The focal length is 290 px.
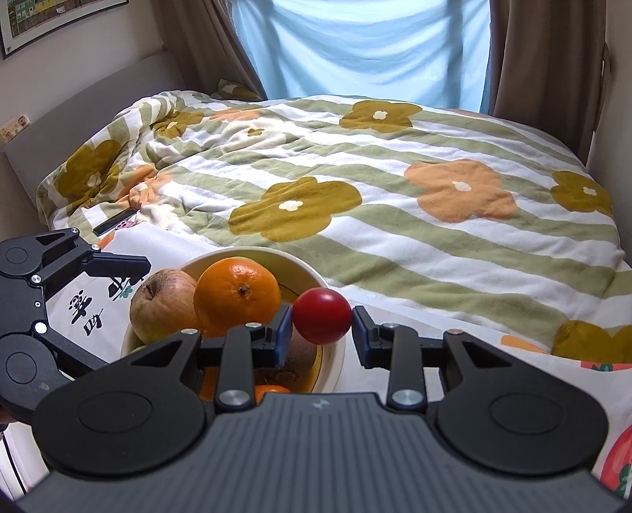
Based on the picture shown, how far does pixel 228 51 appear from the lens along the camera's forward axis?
131.5 cm

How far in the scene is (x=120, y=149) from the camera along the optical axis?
86.5 centimetres

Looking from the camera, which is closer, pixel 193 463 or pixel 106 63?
pixel 193 463

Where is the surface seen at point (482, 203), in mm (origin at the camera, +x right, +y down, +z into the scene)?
(379, -95, 605)

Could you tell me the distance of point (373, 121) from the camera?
0.95m

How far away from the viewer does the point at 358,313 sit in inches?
5.20

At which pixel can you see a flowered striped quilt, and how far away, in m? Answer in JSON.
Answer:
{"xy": [395, 197], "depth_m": 0.650}

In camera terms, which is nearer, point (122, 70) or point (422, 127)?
point (422, 127)

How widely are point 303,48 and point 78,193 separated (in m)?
1.25

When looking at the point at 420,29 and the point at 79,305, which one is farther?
the point at 420,29

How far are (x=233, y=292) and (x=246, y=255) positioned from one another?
107mm

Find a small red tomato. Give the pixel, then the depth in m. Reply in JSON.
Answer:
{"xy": [322, 315], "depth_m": 0.142}

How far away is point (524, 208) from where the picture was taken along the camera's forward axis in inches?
22.80

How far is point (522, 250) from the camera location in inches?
19.61

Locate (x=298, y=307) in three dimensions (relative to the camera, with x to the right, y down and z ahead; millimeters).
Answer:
(-11, 33, 147)

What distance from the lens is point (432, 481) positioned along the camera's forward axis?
0.03 meters

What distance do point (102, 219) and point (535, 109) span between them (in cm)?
169.2

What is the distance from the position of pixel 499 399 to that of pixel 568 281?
0.58 m

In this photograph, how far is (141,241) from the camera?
1.233 ft
